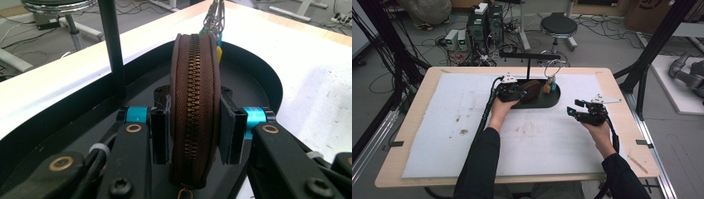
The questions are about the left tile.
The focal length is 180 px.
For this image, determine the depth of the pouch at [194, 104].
About 89 millimeters from the camera.

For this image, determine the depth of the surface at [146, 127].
About 74 millimeters from the camera.

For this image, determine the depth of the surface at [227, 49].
About 246 millimeters from the camera.

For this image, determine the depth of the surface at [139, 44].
About 305 millimeters from the camera.

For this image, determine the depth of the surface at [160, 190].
About 137 millimeters from the camera.

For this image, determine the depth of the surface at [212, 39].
About 107 millimeters from the camera.

